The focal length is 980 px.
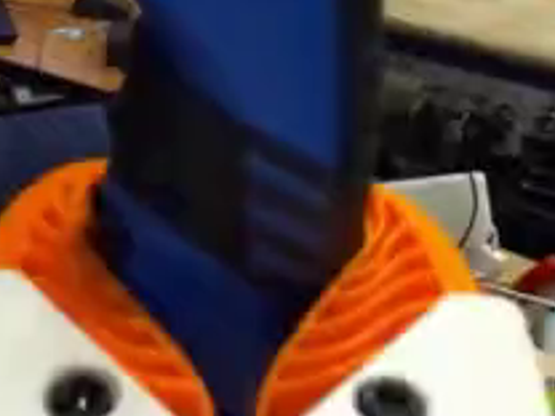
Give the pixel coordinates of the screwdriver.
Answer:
(244, 124)

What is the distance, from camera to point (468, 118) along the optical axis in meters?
3.026

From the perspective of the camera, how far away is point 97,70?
162.8cm

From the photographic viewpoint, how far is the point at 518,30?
7.393ft

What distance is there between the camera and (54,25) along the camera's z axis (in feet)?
5.869

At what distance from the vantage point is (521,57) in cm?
213.8

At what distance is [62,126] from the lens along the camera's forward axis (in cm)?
121.5

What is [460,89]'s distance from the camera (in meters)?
3.369

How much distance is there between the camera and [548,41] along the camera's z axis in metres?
2.229
